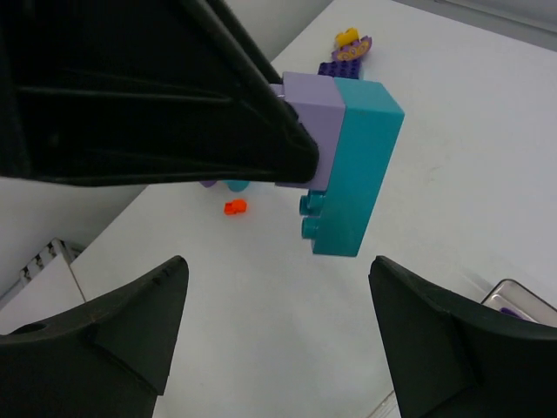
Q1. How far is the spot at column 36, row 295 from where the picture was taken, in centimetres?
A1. 56.1 cm

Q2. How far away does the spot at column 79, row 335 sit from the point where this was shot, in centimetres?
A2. 6.9 cm

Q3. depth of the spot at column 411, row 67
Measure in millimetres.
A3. 496 mm

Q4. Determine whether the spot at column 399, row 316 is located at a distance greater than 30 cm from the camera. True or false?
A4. false

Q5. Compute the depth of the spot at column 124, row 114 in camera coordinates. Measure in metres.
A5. 0.089 m

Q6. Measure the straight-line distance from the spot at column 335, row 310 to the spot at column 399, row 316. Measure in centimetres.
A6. 29.3 cm

